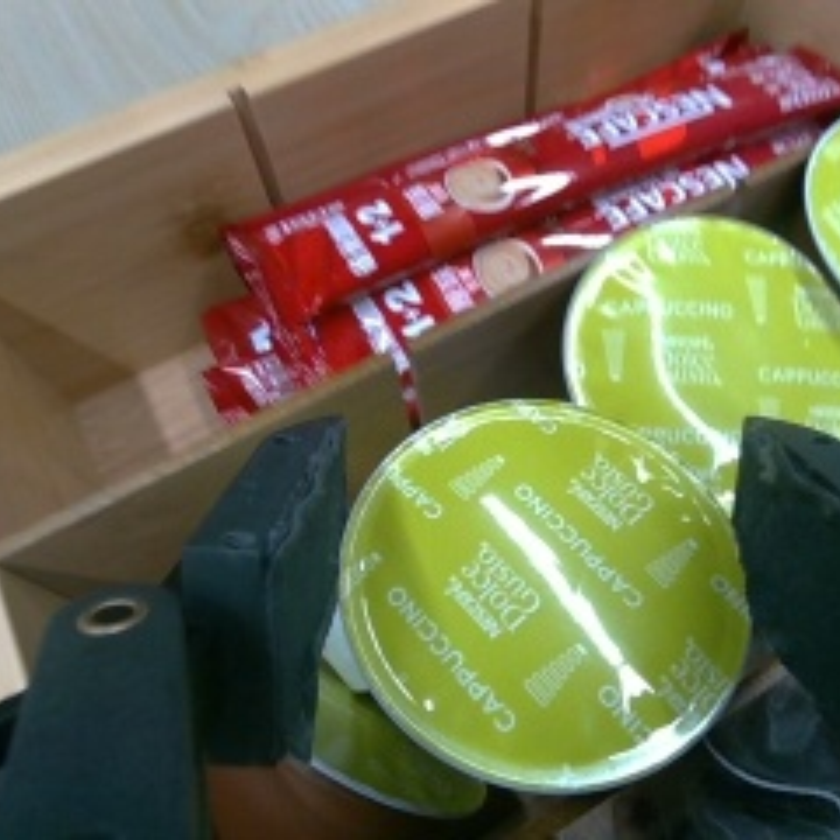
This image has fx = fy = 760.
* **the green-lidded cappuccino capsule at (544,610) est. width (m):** 0.044
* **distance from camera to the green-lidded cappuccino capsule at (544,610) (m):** 0.082
